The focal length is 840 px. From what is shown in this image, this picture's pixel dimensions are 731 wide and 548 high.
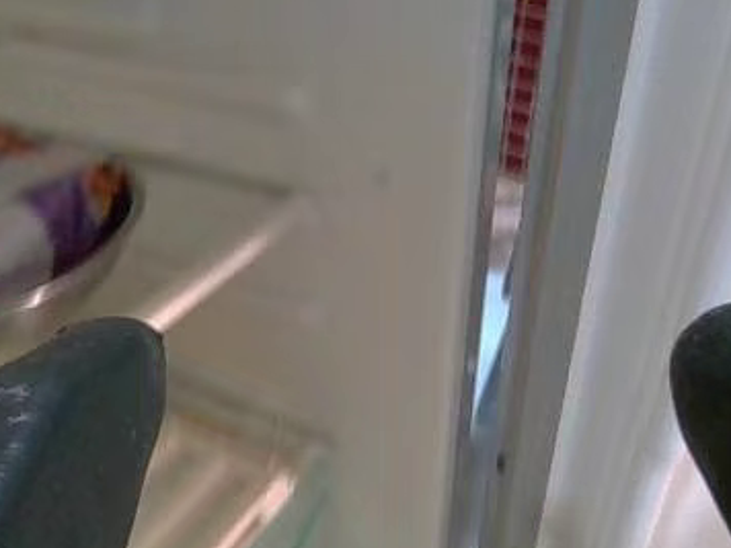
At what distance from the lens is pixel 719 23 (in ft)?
0.890

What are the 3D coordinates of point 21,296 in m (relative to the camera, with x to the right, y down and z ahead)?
(-0.129, 0.009, 0.312)

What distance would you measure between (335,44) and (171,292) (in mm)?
135

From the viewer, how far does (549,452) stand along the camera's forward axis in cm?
45.0

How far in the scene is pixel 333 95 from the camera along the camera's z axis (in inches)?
15.68

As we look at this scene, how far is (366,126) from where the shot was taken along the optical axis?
399 millimetres

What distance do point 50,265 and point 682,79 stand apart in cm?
24.9

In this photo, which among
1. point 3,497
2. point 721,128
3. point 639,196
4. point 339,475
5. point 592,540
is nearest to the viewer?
point 3,497

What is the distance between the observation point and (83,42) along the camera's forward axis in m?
0.447

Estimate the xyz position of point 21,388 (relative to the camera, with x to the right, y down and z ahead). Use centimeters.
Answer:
(-3.0, 1.0, 7.3)

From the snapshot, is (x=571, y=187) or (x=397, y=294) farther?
(x=397, y=294)

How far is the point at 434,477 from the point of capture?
509 millimetres

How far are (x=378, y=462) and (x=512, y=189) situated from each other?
0.717 feet

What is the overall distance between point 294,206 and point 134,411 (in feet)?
1.099

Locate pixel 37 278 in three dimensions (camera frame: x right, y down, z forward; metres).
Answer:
(-0.127, 0.002, 0.324)

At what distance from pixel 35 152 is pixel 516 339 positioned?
248 mm

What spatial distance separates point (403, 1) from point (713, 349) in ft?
0.960

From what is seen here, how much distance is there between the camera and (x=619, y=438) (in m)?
0.377

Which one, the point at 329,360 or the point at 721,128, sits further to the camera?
the point at 329,360

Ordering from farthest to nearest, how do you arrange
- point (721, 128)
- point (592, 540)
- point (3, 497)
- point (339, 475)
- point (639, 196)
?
1. point (339, 475)
2. point (592, 540)
3. point (639, 196)
4. point (721, 128)
5. point (3, 497)

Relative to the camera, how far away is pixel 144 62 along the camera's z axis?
1.431 ft

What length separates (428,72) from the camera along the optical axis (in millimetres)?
370

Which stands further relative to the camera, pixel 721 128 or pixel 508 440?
pixel 508 440
